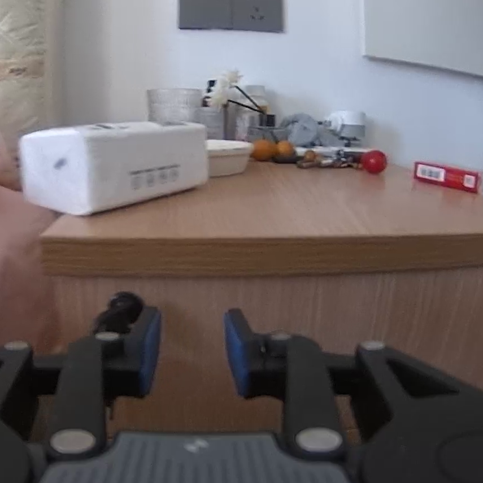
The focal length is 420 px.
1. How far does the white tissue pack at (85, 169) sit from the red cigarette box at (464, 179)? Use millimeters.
383
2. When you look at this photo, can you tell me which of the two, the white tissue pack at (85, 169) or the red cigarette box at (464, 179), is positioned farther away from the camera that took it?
red cigarette box
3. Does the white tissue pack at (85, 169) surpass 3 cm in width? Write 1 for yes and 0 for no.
1
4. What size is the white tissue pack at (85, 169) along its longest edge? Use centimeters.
15.9
